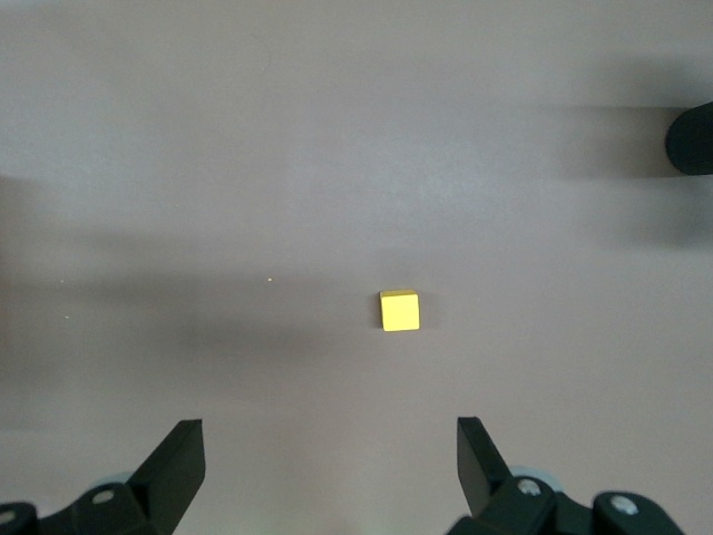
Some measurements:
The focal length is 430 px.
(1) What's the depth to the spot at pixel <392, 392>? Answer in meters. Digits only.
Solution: 0.661
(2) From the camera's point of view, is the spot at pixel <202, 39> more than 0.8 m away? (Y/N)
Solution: N
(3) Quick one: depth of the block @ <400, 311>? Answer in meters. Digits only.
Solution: 0.595
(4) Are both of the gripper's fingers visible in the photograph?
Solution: Yes, both fingers of the gripper are visible.
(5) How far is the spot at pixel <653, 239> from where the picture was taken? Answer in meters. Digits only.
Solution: 0.629
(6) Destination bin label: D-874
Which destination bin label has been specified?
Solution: The specified destination bin label is D-874.
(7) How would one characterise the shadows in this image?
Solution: Mostly soft and diffuse.
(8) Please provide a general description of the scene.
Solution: A small yellow block rests on a plain, light grey surface. Two black gripper fingers extend into view from the bottom edge, and a dark, rounded object is partly visible at the right edge. Soft shadows fall across the surface.
